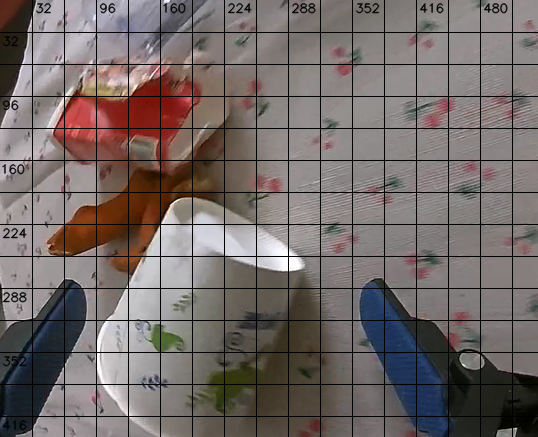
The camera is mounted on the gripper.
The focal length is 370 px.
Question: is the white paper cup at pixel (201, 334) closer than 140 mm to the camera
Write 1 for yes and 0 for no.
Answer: 1

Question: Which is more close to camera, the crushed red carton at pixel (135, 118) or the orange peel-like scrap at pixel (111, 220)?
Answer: The crushed red carton.

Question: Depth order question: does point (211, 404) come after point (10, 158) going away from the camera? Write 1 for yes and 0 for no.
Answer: 0

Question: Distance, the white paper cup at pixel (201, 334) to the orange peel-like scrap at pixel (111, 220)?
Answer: 97 mm.

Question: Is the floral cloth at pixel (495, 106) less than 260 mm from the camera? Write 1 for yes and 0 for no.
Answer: 1

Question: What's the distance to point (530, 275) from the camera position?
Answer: 102 mm.

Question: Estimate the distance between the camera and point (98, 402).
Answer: 205 mm.

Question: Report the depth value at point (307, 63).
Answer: 142 mm.

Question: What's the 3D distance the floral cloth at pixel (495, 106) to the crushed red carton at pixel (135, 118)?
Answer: 140 mm.

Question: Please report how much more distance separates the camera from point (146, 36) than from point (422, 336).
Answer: 103 mm.

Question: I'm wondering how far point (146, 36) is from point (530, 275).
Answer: 221 mm.

